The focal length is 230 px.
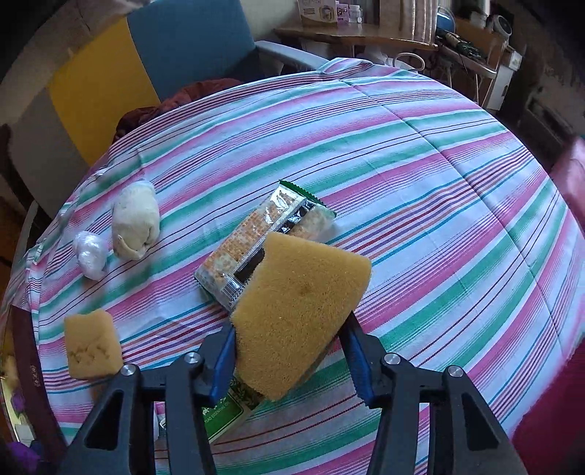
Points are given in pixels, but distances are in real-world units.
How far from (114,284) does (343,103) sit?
350 millimetres

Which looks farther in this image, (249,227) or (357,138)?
(357,138)

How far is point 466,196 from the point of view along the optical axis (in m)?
0.169

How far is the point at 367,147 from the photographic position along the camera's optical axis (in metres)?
0.205

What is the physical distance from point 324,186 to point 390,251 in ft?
0.263

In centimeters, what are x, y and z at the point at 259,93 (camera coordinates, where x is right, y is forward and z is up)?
(-5.1, 28.4, 25.6)

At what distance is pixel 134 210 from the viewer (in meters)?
0.161

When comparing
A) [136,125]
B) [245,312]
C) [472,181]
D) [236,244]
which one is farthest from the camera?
[136,125]

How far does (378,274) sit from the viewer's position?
0.150 metres

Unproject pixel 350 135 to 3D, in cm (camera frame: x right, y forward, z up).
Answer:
(6.5, 21.6, 13.2)

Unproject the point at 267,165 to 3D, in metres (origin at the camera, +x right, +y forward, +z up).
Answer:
(-0.023, 0.208, 0.089)

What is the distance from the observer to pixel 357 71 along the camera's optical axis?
0.319 meters

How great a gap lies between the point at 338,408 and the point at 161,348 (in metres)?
0.137

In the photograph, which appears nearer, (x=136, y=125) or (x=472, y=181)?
(x=472, y=181)

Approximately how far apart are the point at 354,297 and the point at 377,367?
0.113ft

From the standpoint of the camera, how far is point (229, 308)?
13.7 cm

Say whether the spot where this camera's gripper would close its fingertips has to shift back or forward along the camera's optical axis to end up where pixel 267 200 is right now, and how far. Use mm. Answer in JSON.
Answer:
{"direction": "forward", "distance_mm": 38}

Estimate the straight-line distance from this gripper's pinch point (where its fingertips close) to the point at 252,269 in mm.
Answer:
41

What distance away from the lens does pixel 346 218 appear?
173mm

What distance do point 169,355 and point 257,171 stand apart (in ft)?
0.596

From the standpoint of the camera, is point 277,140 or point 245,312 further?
point 277,140

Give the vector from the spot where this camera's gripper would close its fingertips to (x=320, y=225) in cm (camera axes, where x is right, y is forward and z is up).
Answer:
(1.9, 2.9, 5.8)

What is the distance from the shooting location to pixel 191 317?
154 mm

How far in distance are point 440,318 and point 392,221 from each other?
84 mm

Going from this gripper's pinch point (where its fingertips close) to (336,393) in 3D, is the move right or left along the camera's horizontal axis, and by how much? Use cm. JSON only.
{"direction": "right", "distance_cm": 2.7}

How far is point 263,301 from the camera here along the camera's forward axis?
3.98 inches

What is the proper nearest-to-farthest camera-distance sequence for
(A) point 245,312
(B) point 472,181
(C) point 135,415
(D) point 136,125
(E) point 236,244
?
(C) point 135,415
(A) point 245,312
(E) point 236,244
(B) point 472,181
(D) point 136,125
